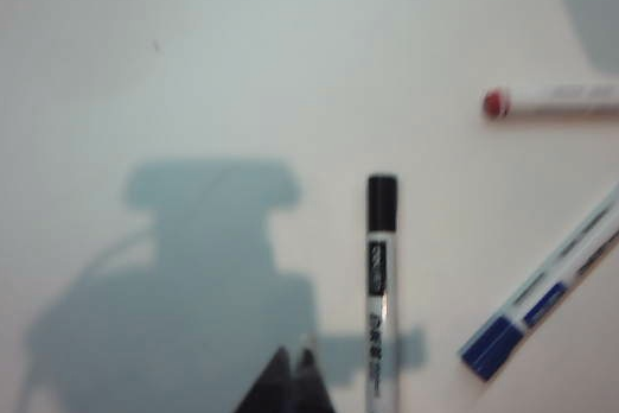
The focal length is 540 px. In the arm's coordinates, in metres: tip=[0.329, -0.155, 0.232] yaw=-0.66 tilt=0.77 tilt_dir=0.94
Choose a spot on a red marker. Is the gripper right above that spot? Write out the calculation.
Red marker: pixel (566, 99)
Going straight down, the gripper lands at: (333, 322)
Error right in the image ≈ 0.134 m
Error up in the image ≈ 0.129 m
Image right, in the arm's axes = (cos(yaw), sin(yaw)) = (cos(-0.66), sin(-0.66)) = (0.790, -0.613)
Image up, in the arm's axes = (-sin(yaw), cos(yaw)) = (0.613, 0.790)
Move = error right × image right + error up × image up = 0.134 × (0.790, -0.613) + 0.129 × (0.613, 0.790) = (0.185, 0.020) m
New position = tip + move = (0.329, -0.155) + (0.185, 0.020) = (0.514, -0.135) m
Length of the move = √(0.185² + 0.020²) = 0.186 m
Lined up (within 0.02 m)? 0.186 ≥ 0.02, so no
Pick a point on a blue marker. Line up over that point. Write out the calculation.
Blue marker: pixel (490, 348)
Going straight down, the gripper lands at: (333, 322)
Error right in the image ≈ 0.080 m
Error up in the image ≈ -0.010 m
Image right, in the arm's axes = (cos(yaw), sin(yaw)) = (cos(-0.66), sin(-0.66)) = (0.790, -0.613)
Image up, in the arm's axes = (-sin(yaw), cos(yaw)) = (0.613, 0.790)
Move = error right × image right + error up × image up = 0.080 × (0.790, -0.613) + (-0.010) × (0.613, 0.790) = (0.057, -0.057) m
New position = tip + move = (0.329, -0.155) + (0.057, -0.057) = (0.386, -0.212) m
Length of the move = √(0.057² + (-0.057)²) = 0.081 m
Lined up to begin with (within 0.02 m)? 0.081 ≥ 0.02, so no
